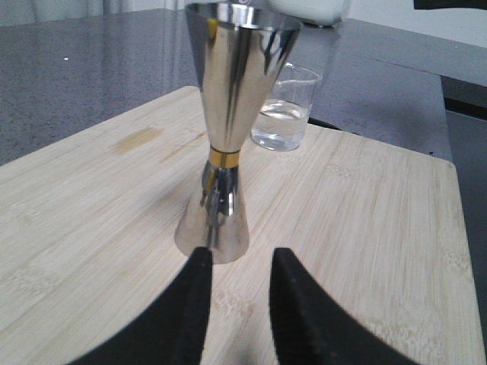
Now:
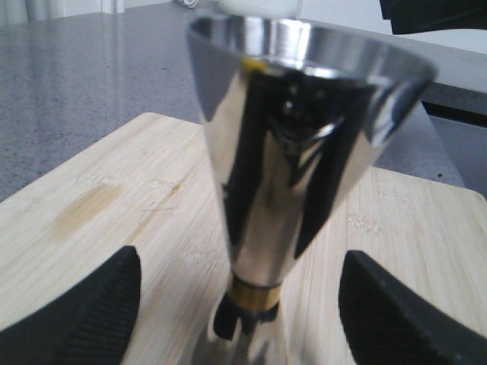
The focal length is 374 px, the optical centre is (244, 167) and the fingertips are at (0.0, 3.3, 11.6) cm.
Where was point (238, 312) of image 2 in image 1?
[211, 167]
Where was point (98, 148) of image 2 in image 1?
[149, 106]
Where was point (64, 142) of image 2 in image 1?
[125, 103]
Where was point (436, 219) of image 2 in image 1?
[401, 174]
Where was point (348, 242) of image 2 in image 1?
[321, 179]
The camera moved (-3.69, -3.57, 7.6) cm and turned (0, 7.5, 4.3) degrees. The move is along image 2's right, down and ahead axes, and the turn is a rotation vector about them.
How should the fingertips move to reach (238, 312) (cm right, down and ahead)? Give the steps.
Same point in image 1: (211, 167)
Lens distortion: small
Corrected for the turn = (211, 167) rotated by (0, -7.5, -4.3) degrees = (161, 171)
Shift in y = 171 - 312 = -141 px
Pixels from centre = 171 - 167 = 4 px
Depth = (focal length * move down - pixels from centre * move ahead) / shift = (374 * (-3.57) - 4 * 7.6) / (-141) = (-1335.18 - 30.4) / (-141) = -1365.58 / (-141) = 9.7 cm
Right of the camera = (x - centre x) * depth / focal length = (238 - 244) * 9.7 / 374 = -0.2 cm
Down from the camera = (y - centre y) * depth / focal length = (312 - 167) * 9.7 / 374 = 3.8 cm
Offset = (right, down, depth) - fingertips = (-0.2, 3.8, 9.7) - (0.0, 3.3, 11.6) = (-0.2, 0.5, -1.9) cm
Between the fingers? yes
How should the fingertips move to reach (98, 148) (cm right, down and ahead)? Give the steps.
Same point in image 1: (149, 106)
Lens distortion: small
Corrected for the turn = (149, 106) rotated by (0, -7.5, -4.3) degrees = (90, 113)
Shift in y = 113 - 148 = -35 px
Pixels from centre = 113 - 167 = -54 px
Depth = (focal length * move down - pixels from centre * move ahead) / shift = (374 * (-3.57) - (-54) * 7.6) / (-35) = (-1335.18 - (-410.4)) / (-35) = -924.78 / (-35) = 26.4 cm
Right of the camera = (x - centre x) * depth / focal length = (98 - 244) * 26.4 / 374 = -10.3 cm
Down from the camera = (y - centre y) * depth / focal length = (148 - 167) * 26.4 / 374 = -1.3 cm
Offset = (right, down, depth) - fingertips = (-10.3, -1.3, 26.4) - (0.0, 3.3, 11.6) = (-10.3, -4.6, 14.8) cm
Between the fingers? no
